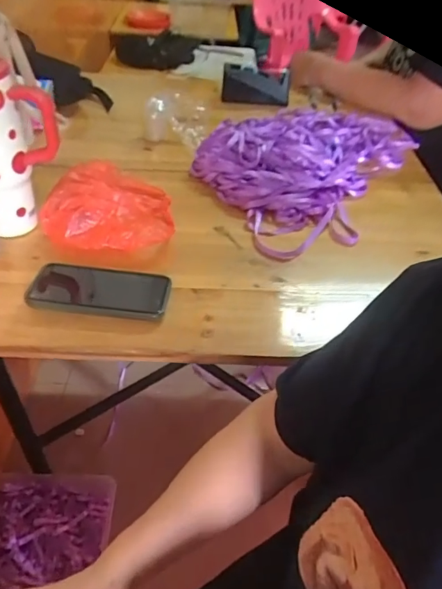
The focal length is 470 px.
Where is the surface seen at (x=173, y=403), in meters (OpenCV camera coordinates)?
(-0.140, 0.319, 1.375)

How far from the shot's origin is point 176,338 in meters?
0.532

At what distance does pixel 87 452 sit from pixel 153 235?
36.91 inches

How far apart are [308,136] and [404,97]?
0.438 m

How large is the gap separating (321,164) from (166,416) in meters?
0.906

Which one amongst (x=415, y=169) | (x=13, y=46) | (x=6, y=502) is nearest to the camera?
(x=13, y=46)

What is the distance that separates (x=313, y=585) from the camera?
338 mm

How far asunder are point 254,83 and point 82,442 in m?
1.031

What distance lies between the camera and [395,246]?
2.259ft

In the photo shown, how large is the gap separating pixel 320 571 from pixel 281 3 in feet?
8.824

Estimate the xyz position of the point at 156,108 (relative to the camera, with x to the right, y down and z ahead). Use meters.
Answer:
(-0.114, -0.327, 0.822)

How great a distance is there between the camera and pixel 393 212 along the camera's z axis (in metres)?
0.758

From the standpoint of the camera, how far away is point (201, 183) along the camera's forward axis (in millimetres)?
767

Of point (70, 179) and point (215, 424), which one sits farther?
point (215, 424)

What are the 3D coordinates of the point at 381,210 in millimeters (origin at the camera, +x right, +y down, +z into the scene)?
(259, -137, 758)

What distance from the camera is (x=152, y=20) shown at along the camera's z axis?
195.1 centimetres

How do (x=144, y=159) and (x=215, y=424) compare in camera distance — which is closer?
(x=144, y=159)

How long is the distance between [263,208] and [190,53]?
145.3 cm

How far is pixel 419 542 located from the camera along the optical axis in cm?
25.7

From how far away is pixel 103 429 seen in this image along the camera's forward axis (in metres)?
1.332

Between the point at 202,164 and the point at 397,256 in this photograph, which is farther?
the point at 202,164

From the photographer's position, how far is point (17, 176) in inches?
23.59

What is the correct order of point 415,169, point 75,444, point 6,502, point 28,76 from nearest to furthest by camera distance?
point 28,76
point 415,169
point 6,502
point 75,444
